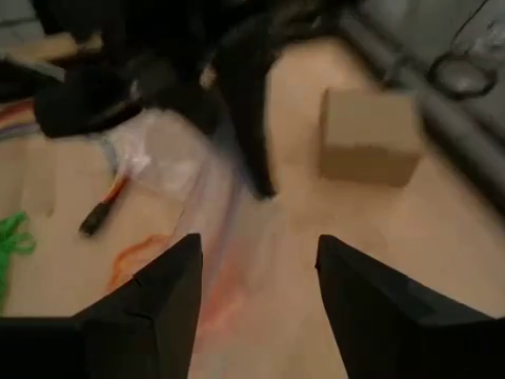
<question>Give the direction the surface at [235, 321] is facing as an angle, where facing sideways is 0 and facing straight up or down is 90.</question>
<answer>approx. 90°</answer>
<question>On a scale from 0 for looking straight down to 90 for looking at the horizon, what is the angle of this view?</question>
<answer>approx. 37°</answer>
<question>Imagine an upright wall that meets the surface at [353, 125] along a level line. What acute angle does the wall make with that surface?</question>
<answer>approx. 89°</answer>
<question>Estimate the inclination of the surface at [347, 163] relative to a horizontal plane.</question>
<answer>approx. 85°</answer>
